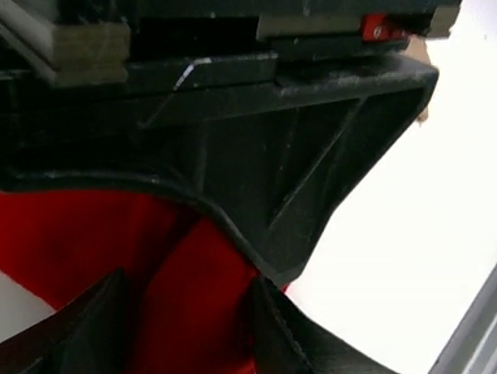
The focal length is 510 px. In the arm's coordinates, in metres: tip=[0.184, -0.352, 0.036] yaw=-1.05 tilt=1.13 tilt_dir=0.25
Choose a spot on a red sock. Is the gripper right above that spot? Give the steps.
Red sock: at (55, 240)
Going straight down, the gripper lands at: (187, 285)
Gap right in the image ~ -0.035 m
Gap up in the image ~ 0.012 m
Image right, in the arm's axes = (cos(yaw), sin(yaw)) = (cos(-1.05), sin(-1.05)) = (0.498, -0.867)
Image up, in the arm's axes = (-sin(yaw), cos(yaw)) = (0.867, 0.498)
Move = gap right * image right + gap up * image up = -0.035 * (0.498, -0.867) + 0.012 * (0.867, 0.498) = (-0.007, 0.036) m
Goal = tip + move = (0.184, -0.352) + (-0.007, 0.036) = (0.177, -0.316) m
Length of the move = sqrt((-0.007)**2 + 0.036**2) = 0.037 m
Lined up (within 0.02 m)? 0.037 >= 0.02, so no
